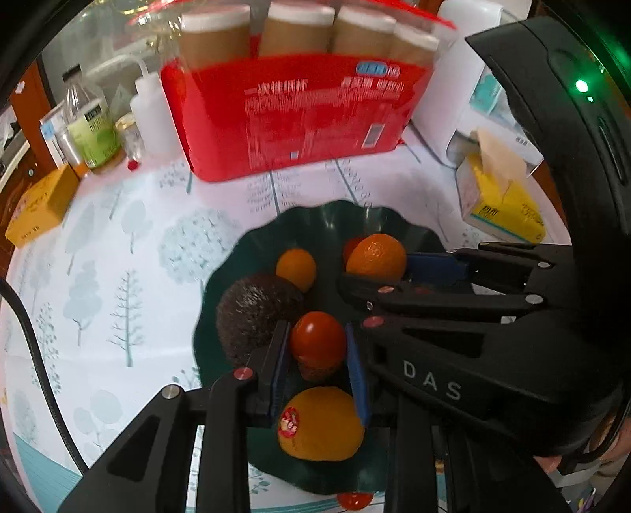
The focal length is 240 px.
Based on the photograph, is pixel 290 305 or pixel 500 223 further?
pixel 500 223

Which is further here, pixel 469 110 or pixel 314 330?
pixel 469 110

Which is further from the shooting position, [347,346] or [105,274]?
[105,274]

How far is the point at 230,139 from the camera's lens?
0.648 feet

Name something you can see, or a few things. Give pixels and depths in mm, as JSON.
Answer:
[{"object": "dark green scalloped plate", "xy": [252, 253], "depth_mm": 191}]

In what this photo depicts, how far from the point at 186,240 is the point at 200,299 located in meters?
0.07

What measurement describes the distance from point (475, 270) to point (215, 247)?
21.0 cm

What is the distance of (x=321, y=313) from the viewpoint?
117 mm

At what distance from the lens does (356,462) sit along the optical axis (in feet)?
0.43

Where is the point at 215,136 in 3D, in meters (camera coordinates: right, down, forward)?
(-0.090, -0.120, 0.187)

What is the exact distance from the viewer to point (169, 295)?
0.619 feet

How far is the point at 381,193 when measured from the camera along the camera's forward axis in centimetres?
26.7

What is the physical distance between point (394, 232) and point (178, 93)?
0.753ft

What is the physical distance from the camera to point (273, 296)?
139 mm

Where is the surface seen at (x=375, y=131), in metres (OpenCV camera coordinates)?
(0.074, -0.165, 0.255)

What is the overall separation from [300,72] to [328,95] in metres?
0.04

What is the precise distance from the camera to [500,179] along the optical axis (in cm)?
21.4

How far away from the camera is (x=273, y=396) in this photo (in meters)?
0.07
